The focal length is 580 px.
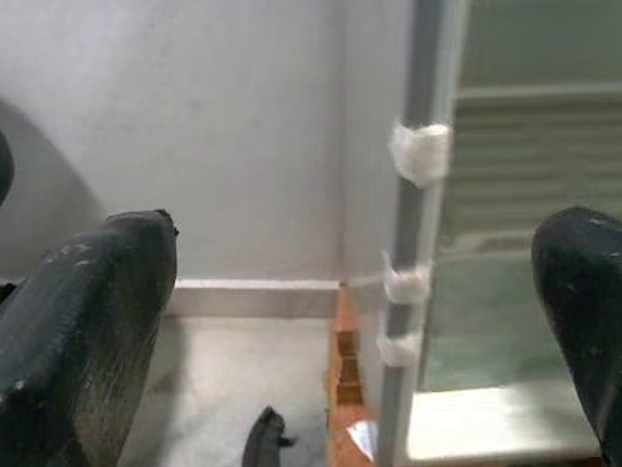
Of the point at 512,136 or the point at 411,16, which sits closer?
the point at 411,16

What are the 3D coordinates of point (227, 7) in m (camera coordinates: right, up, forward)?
(-0.113, 0.307, 0.761)

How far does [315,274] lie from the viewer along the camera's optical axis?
1046 mm

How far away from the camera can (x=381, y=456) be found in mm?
622

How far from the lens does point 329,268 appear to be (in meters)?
1.034

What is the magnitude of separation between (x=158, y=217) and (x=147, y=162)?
2.808ft

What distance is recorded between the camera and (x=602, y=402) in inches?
3.15

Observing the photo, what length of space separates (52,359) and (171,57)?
0.811m

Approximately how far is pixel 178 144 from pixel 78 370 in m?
0.861

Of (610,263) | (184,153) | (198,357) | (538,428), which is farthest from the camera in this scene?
(198,357)

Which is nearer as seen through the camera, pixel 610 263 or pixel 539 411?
pixel 610 263

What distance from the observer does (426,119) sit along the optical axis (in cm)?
35.6

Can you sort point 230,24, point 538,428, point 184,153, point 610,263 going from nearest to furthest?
1. point 610,263
2. point 538,428
3. point 230,24
4. point 184,153

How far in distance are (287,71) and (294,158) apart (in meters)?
0.143

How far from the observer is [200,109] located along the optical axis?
855 millimetres

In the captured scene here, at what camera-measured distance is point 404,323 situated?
0.478 m

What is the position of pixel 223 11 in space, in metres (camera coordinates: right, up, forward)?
(-0.120, 0.302, 0.765)

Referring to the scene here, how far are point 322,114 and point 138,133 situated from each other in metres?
0.287

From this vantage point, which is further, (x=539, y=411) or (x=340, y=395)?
(x=340, y=395)

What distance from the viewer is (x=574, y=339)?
0.286 ft

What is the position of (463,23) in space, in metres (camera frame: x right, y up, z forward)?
(0.089, 0.123, 0.325)

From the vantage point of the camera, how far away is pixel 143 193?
949mm

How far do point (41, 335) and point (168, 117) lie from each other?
84.5 centimetres
